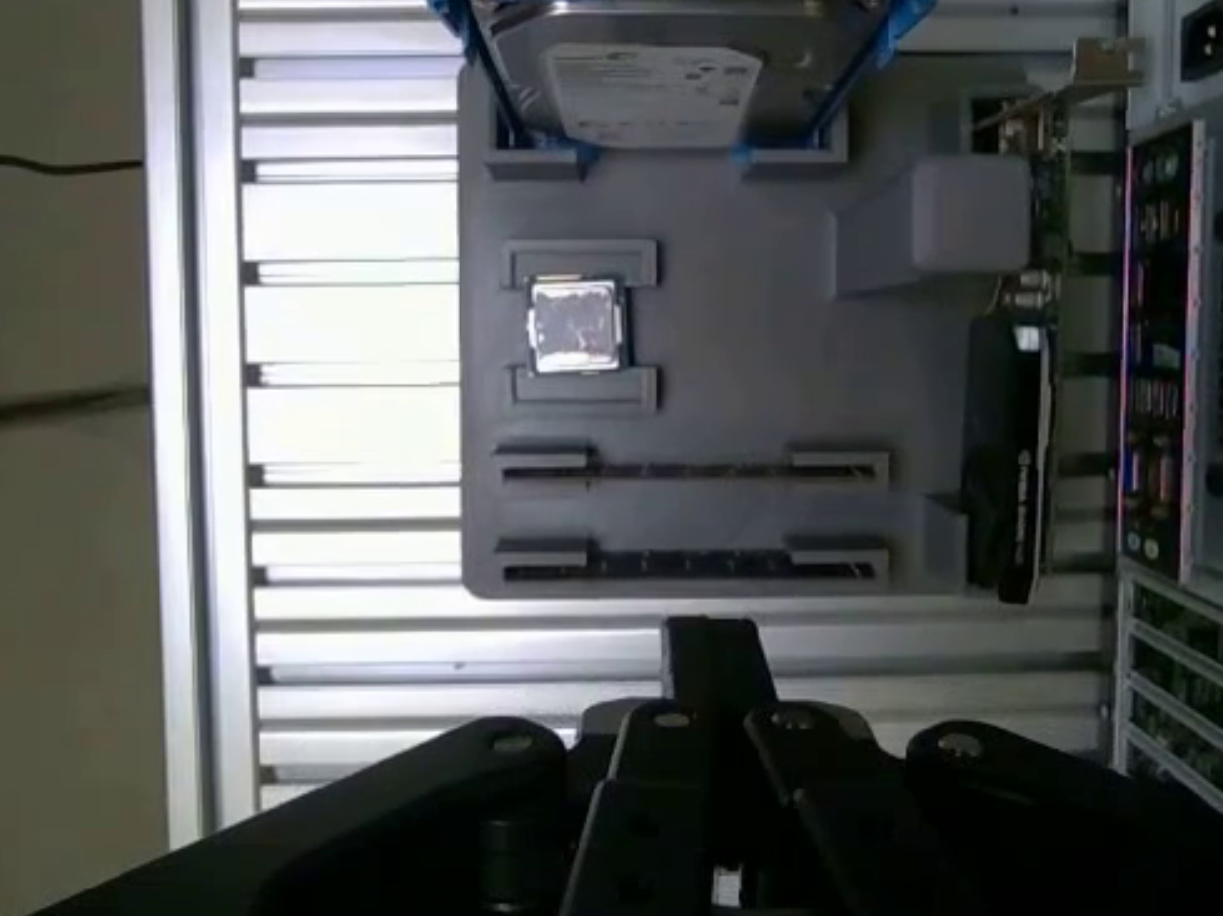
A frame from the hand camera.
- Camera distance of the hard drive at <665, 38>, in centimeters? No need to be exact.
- Approx. 25 centimeters.
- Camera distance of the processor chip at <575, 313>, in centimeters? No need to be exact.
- Approx. 36 centimeters.
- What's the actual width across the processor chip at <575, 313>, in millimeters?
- Approx. 35 millimeters.
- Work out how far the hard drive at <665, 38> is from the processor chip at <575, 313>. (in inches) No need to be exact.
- Approx. 5 inches.
